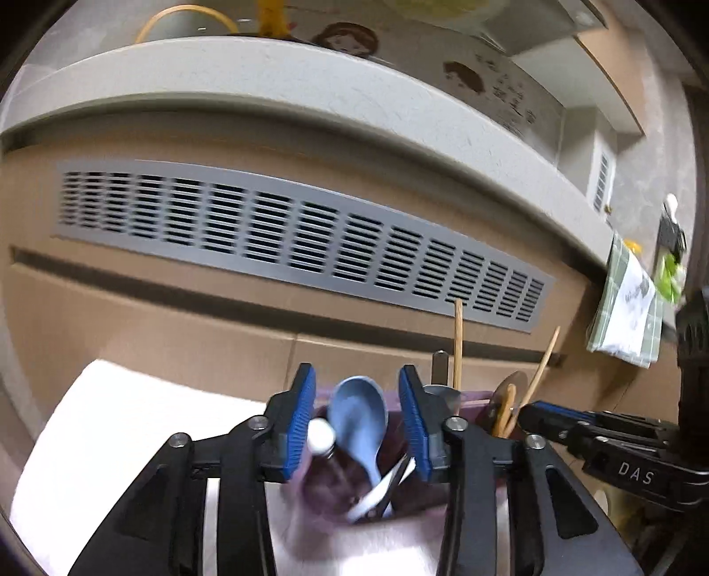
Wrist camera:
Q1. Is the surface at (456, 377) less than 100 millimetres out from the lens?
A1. No

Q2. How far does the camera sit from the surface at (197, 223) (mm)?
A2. 185 millimetres

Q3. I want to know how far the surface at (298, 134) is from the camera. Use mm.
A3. 177 millimetres

